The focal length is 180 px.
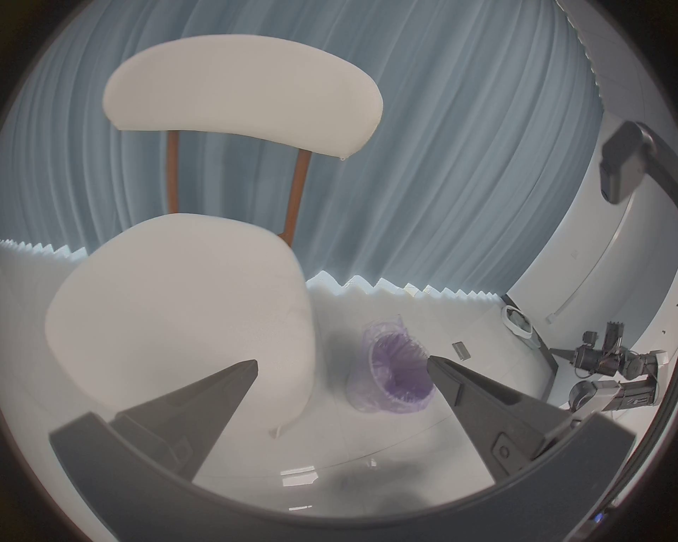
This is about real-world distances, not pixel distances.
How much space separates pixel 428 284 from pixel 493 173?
0.808 meters

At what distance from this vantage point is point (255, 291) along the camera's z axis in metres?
0.244

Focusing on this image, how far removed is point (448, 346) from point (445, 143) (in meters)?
0.997

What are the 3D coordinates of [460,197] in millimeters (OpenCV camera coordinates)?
(588, -359, 744)

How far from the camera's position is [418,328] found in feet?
3.063

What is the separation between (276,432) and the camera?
1.321 feet

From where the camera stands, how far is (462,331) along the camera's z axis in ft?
3.383

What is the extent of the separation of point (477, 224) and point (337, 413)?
3.855ft

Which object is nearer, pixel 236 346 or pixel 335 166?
pixel 236 346

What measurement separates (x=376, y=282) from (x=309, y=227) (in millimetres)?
514

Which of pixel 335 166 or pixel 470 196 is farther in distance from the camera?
pixel 470 196

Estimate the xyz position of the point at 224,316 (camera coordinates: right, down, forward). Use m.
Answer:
(-0.138, 0.055, 0.198)

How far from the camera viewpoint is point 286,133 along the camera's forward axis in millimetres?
246

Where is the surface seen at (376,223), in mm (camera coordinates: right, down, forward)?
(154, -197, 723)

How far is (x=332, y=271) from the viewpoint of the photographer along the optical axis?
940 mm

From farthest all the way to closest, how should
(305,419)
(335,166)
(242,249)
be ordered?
(335,166)
(305,419)
(242,249)

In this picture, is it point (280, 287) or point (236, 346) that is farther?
point (280, 287)

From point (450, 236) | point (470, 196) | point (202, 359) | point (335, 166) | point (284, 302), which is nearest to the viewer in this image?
point (202, 359)

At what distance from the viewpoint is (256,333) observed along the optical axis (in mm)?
198

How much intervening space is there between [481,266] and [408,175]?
992mm

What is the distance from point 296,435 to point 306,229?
71.1 centimetres

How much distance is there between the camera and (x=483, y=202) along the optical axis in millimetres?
801

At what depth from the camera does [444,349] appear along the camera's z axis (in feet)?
2.828
